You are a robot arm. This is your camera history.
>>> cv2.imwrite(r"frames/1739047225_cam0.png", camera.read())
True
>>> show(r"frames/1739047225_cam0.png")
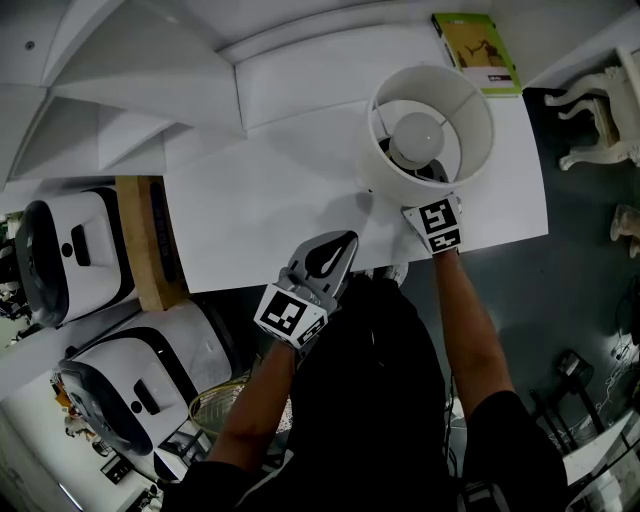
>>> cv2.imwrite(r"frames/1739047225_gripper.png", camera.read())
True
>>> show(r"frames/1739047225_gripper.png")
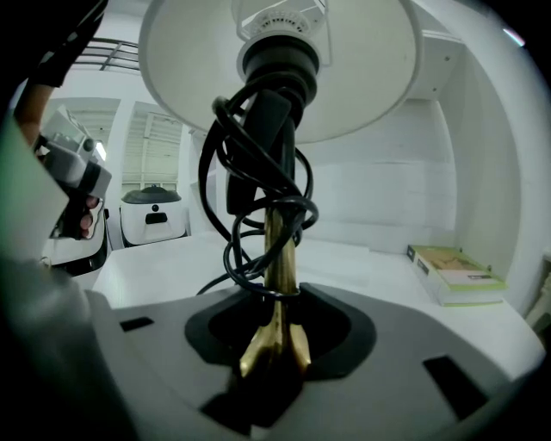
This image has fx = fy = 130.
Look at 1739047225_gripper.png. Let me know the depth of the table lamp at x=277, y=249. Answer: 3.2 inches
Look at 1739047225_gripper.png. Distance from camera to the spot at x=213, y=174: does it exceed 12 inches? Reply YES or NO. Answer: YES
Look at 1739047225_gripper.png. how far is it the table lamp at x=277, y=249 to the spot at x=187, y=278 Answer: 9.8 inches
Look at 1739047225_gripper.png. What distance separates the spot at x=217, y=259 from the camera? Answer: 12.2 inches
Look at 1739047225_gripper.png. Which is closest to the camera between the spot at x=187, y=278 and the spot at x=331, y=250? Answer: The spot at x=187, y=278
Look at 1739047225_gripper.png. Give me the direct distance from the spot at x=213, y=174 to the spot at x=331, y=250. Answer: 17.3 inches
